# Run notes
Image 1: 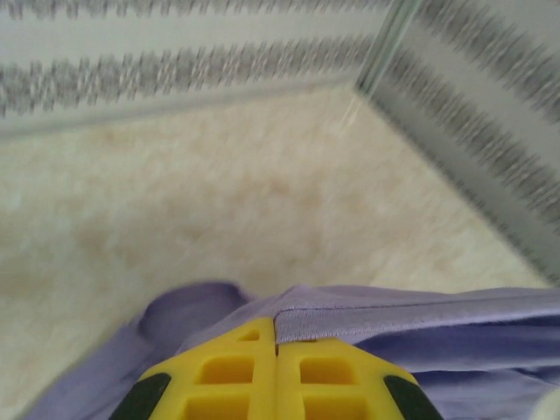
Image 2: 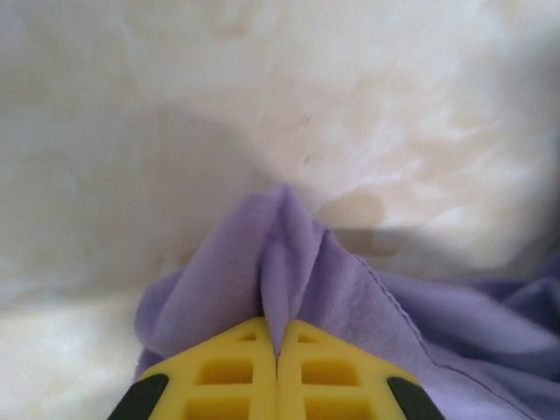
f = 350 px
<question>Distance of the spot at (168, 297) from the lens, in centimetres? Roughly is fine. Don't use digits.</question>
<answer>eleven centimetres</answer>
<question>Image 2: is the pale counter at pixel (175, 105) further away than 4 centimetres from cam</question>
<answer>yes</answer>
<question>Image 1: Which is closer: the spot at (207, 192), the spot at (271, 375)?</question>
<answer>the spot at (271, 375)</answer>
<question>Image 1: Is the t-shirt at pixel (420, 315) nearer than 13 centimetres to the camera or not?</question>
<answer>yes</answer>
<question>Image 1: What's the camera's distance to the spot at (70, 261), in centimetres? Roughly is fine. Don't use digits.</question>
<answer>forty-one centimetres</answer>
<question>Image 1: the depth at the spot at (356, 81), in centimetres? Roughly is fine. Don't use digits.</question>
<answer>eighty-three centimetres</answer>
